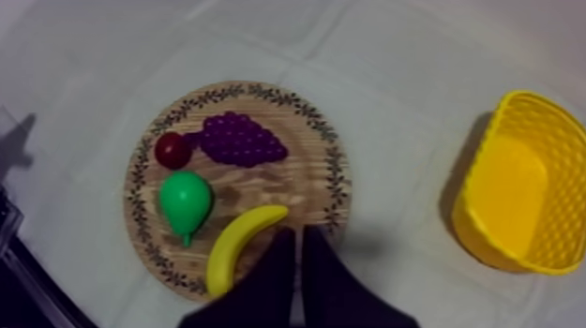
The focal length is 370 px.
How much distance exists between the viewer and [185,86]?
525 mm

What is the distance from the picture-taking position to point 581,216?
1.151 ft

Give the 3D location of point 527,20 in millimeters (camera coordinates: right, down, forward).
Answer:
(371, -234, 461)

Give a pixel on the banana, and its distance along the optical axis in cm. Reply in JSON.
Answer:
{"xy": [227, 247], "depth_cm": 40.2}

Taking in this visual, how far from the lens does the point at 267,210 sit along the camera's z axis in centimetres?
42.4

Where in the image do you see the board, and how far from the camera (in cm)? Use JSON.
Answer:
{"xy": [320, 194], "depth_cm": 45.0}

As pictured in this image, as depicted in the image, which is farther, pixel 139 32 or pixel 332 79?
pixel 139 32

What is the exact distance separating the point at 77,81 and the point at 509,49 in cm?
75.6

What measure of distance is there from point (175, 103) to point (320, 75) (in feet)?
0.70

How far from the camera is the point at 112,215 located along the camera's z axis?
0.47m

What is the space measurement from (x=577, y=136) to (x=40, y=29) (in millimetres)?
982

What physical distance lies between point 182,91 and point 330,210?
281mm

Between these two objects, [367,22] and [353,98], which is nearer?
[353,98]

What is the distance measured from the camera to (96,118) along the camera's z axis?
519 millimetres

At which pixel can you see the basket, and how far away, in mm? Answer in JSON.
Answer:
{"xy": [526, 194], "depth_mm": 442}

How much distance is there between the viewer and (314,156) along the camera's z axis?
1.533 feet

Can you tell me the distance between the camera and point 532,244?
415 mm

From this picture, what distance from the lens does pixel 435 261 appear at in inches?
16.65

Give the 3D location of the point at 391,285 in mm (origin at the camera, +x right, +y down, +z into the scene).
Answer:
(119, 149, 417)

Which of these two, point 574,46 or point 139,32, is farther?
point 139,32
